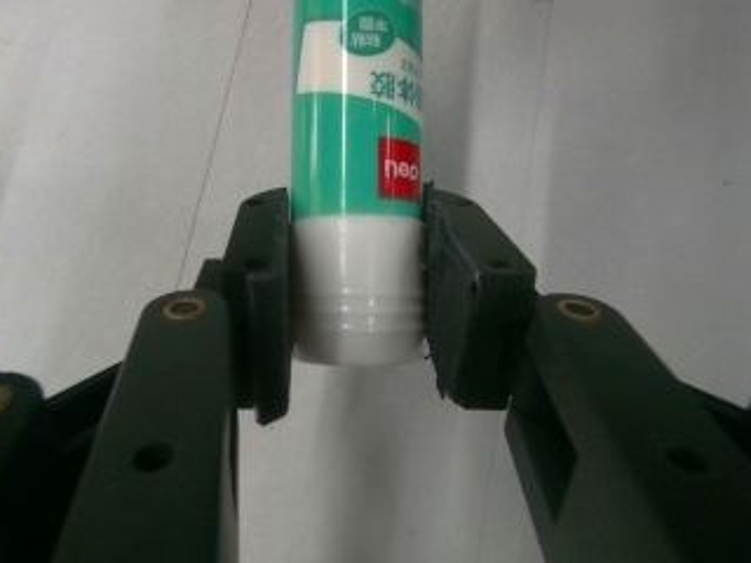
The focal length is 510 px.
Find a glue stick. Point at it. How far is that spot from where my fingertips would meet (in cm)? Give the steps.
Where the fingertips would meet: pixel (341, 259), depth ≈ 10.8 cm
Glue stick: pixel (357, 64), depth ≈ 7.9 cm
Ahead = object depth - fingertip depth = 7.9 - 10.8 = -2.9 cm
Right of the fingertips ≈ 0.1 cm
Down from the fingertips ≈ -2.9 cm
Total distance = √(ahead² + right² + down²) = √((-2.9)² + 0.1² + (-2.9)²) = 4.1 cm
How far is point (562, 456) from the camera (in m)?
0.07
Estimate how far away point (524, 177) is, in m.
0.14
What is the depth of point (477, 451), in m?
0.13
